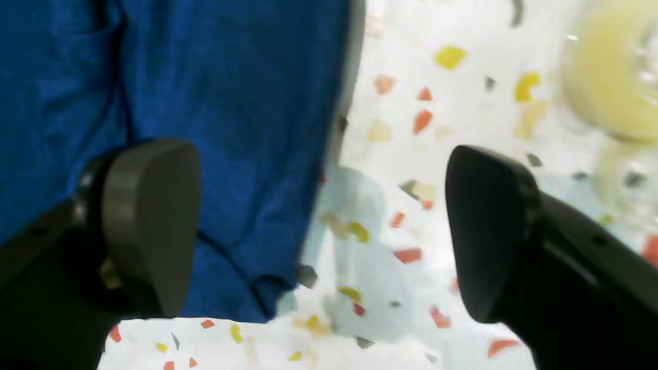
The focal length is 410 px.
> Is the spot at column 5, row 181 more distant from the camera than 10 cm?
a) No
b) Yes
b)
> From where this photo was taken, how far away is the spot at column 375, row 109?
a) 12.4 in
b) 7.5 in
b)
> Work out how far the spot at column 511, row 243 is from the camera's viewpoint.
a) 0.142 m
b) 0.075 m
b)
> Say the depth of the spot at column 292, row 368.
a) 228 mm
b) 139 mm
a)
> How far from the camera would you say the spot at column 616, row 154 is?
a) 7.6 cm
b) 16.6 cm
b)
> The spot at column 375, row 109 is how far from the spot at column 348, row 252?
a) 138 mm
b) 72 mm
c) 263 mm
b)
